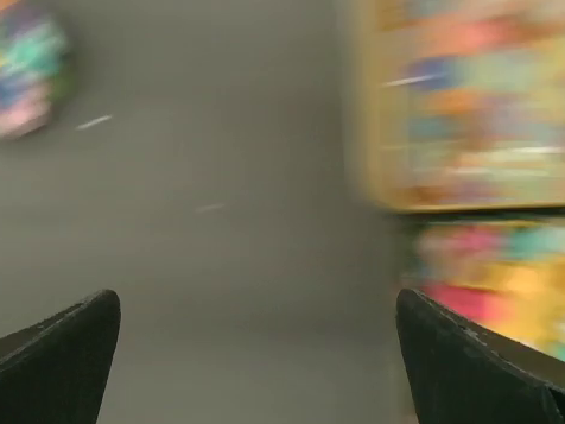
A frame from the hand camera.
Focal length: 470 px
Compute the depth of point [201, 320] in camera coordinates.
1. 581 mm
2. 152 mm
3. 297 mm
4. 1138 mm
3.
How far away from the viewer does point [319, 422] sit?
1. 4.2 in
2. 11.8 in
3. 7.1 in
2.
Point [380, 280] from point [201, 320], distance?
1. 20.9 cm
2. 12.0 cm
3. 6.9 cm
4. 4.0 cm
2.
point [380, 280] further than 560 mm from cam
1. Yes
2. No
2.
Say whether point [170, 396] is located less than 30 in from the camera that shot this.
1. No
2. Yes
2.
